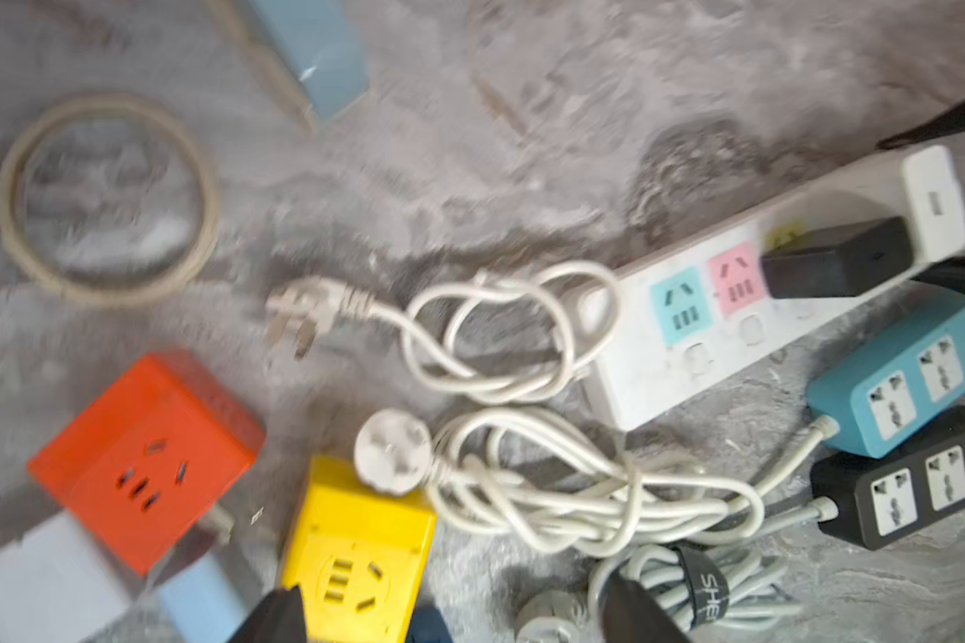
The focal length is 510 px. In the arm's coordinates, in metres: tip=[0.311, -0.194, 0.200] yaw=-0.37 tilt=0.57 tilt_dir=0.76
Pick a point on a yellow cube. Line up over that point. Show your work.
Yellow cube: at (356, 552)
Spot straight below the gripper: (373, 450)
Gap right in the image ~ -0.007 m
Gap up in the image ~ -0.039 m
Image right, in the arm's axes = (cos(yaw), sin(yaw)) = (cos(-0.37), sin(-0.37)) = (0.932, -0.362)
Image up, in the arm's axes = (-sin(yaw), cos(yaw)) = (0.362, 0.932)
Move = gap right * image right + gap up * image up = -0.007 * (0.932, -0.362) + (-0.039) * (0.362, 0.932) = (-0.021, -0.034) m
Target = tip + move = (0.311, -0.194) + (-0.021, -0.034) = (0.290, -0.228) m
Distance to move = sqrt((-0.021)**2 + (-0.034)**2) = 0.040 m
Lined up before moving (within 0.02 m)? 0.040 >= 0.02, so no
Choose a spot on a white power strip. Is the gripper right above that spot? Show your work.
White power strip: at (708, 330)
Spot straight below the gripper: (373, 450)
Gap right in the image ~ 0.196 m
Gap up in the image ~ 0.048 m
Image right, in the arm's axes = (cos(yaw), sin(yaw)) = (cos(-0.37), sin(-0.37)) = (0.932, -0.362)
Image up, in the arm's axes = (-sin(yaw), cos(yaw)) = (0.362, 0.932)
Move = gap right * image right + gap up * image up = 0.196 * (0.932, -0.362) + 0.048 * (0.362, 0.932) = (0.200, -0.026) m
Target = tip + move = (0.311, -0.194) + (0.200, -0.026) = (0.511, -0.220) m
Distance to move = sqrt(0.200**2 + (-0.026)**2) = 0.202 m
Lined up (within 0.02 m)? 0.202 >= 0.02, so no
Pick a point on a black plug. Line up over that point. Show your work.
Black plug: at (836, 256)
Spot straight below the gripper: (373, 450)
Gap right in the image ~ 0.233 m
Gap up in the image ~ 0.084 m
Image right, in the arm's axes = (cos(yaw), sin(yaw)) = (cos(-0.37), sin(-0.37)) = (0.932, -0.362)
Image up, in the arm's axes = (-sin(yaw), cos(yaw)) = (0.362, 0.932)
Move = gap right * image right + gap up * image up = 0.233 * (0.932, -0.362) + 0.084 * (0.362, 0.932) = (0.248, -0.006) m
Target = tip + move = (0.311, -0.194) + (0.248, -0.006) = (0.559, -0.200) m
Distance to move = sqrt(0.248**2 + (-0.006)**2) = 0.248 m
Lined up before moving (within 0.02 m)? 0.248 >= 0.02, so no
